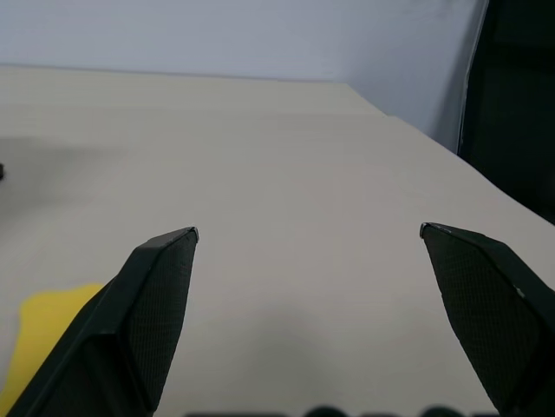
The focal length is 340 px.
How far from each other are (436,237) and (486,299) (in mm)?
25

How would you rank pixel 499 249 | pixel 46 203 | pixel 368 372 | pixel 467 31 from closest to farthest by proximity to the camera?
pixel 499 249 < pixel 368 372 < pixel 46 203 < pixel 467 31

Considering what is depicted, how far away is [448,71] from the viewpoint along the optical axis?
796 mm

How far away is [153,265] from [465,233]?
0.075m

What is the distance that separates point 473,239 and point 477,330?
21mm

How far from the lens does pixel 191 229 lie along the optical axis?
0.099 meters

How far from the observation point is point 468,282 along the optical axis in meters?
0.080

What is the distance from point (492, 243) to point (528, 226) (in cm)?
28.1

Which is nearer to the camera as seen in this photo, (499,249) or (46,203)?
(499,249)

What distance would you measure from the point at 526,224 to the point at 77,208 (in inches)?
14.75

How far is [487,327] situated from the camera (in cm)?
7.3

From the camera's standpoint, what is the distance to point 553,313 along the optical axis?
0.060 m

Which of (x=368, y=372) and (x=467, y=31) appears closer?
(x=368, y=372)

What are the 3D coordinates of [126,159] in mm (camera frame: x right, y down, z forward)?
(-142, -47, 330)

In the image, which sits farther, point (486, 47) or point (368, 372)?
point (486, 47)

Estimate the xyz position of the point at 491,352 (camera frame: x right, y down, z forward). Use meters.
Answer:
(0.047, 0.031, 0.073)

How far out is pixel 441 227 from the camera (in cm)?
9.4

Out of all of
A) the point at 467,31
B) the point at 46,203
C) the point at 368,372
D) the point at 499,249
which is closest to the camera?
the point at 499,249

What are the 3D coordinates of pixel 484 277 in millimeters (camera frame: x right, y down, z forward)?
(46, 15, 74)

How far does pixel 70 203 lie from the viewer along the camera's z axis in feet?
0.844

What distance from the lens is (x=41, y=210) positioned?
246 mm

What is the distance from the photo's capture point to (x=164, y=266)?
0.077 meters
